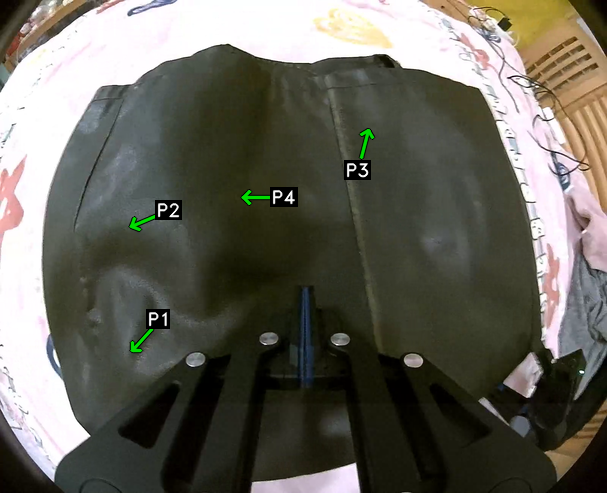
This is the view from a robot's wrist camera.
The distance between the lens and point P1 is 113mm.
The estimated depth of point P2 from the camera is 129mm.
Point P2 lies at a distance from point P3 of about 198mm.
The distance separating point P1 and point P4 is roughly 131mm.
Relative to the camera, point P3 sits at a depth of 177mm.
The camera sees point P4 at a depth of 147mm.
